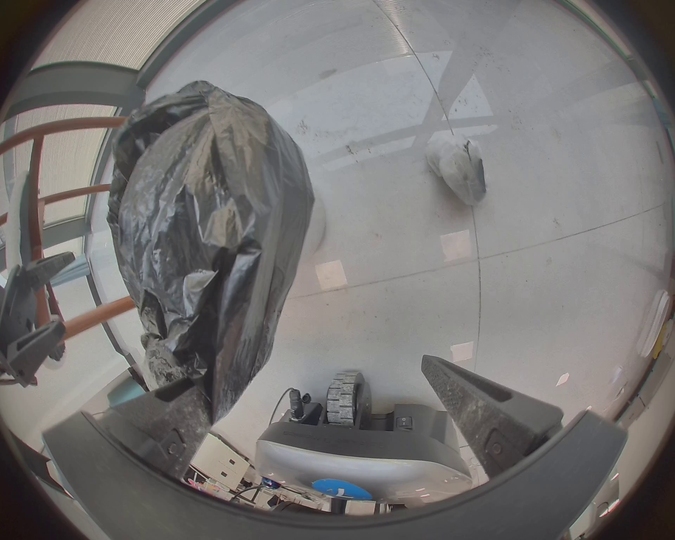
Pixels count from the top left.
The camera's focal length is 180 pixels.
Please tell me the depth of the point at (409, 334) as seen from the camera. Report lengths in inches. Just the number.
13.0
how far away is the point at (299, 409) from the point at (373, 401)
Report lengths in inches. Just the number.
7.4
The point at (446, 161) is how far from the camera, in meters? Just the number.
0.198
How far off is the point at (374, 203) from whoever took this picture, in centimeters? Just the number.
27.9
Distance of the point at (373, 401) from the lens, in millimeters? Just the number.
400
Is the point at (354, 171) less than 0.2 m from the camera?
No
